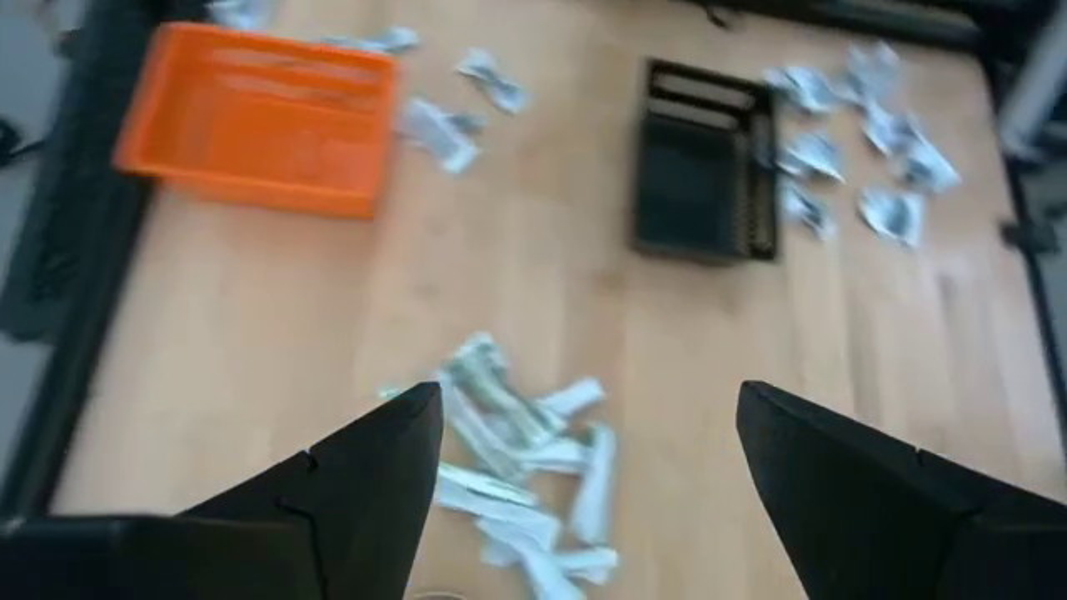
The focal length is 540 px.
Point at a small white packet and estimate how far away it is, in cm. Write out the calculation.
Position in the image: (509, 97)
Edge pixels: (465, 55), (523, 108)
Size in pixels = √((523 - 465)² + (108 - 55)²) = 79 px
Real size ≈ 6.8 cm
Distance from the camera = focal length × real size / size in pixels = 540 × 6.8 / 79 = 46.5 cm
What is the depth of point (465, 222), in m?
0.406
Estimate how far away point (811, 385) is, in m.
0.407
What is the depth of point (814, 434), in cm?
8.1
